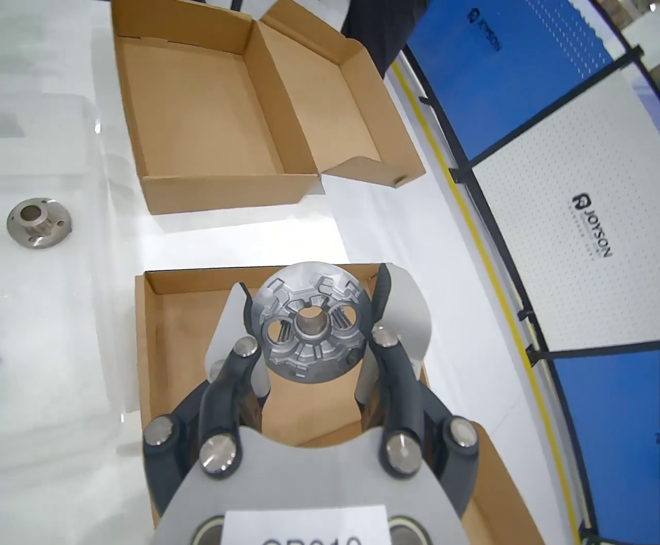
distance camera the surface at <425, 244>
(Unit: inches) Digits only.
55.9
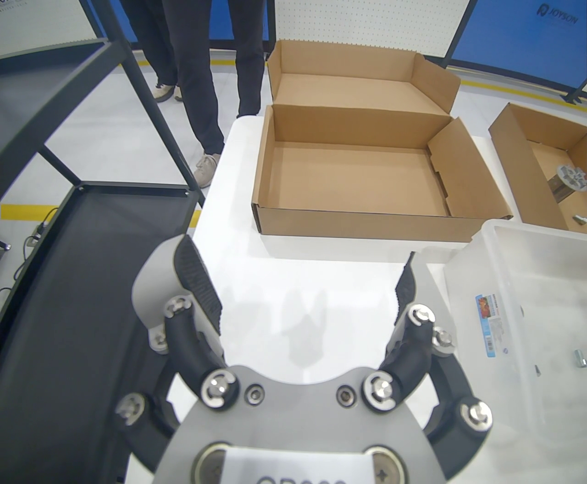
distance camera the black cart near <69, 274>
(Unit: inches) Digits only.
19.2
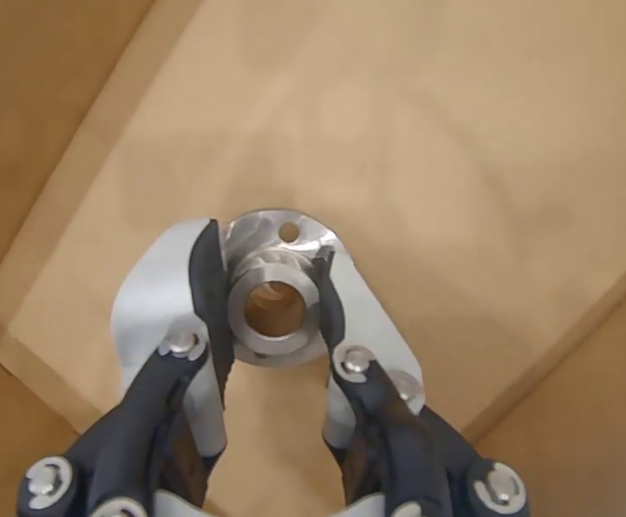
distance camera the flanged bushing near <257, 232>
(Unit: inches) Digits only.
5.4
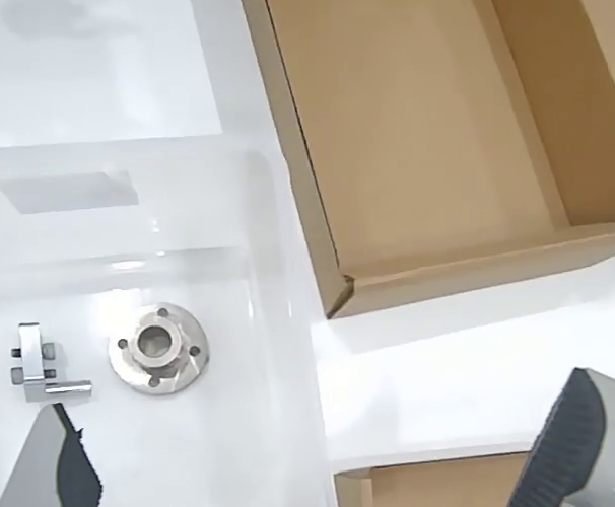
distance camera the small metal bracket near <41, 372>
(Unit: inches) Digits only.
10.6
